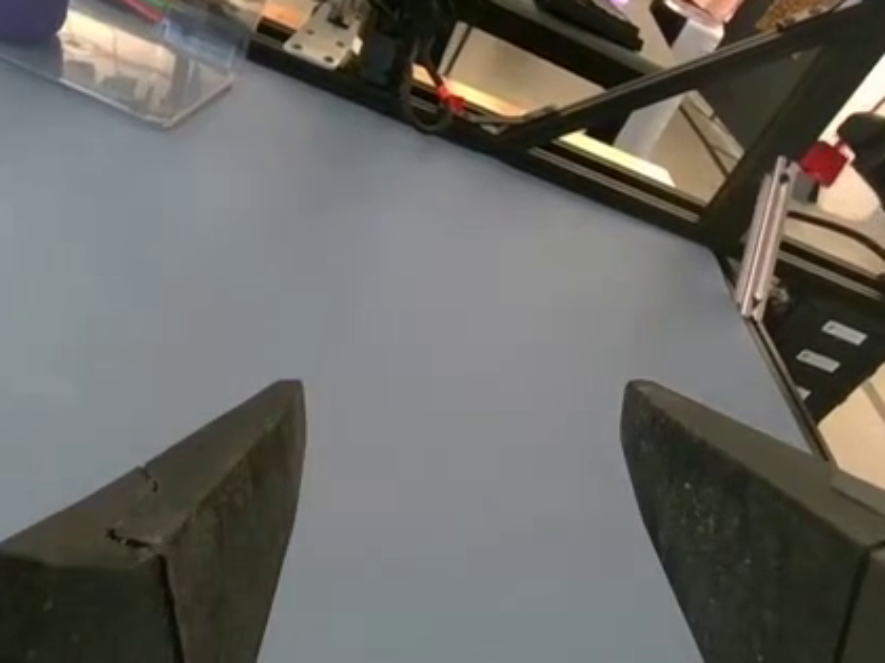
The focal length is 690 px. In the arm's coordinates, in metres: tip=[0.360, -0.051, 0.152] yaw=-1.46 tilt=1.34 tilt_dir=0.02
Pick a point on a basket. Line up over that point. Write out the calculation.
Basket: pixel (125, 51)
Going straight down, the gripper lands: below the image
Gap right in the image ≈ -0.170 m
Gap up in the image ≈ 0.392 m
Image right, in the arm's axes = (cos(yaw), sin(yaw)) = (cos(-1.46), sin(-1.46)) = (0.111, -0.994)
Image up, in the arm's axes = (-sin(yaw), cos(yaw)) = (0.994, 0.111)
Move = gap right * image right + gap up * image up = -0.170 * (0.111, -0.994) + 0.392 * (0.994, 0.111) = (0.371, 0.212) m
Goal = tip + move = (0.360, -0.051) + (0.371, 0.212) = (0.731, 0.161) m
Distance to move = sqrt(0.371^2 + 0.212^2) = 0.427 m
Already lined up (within 0.02 m)? 0.427 >= 0.02, so no
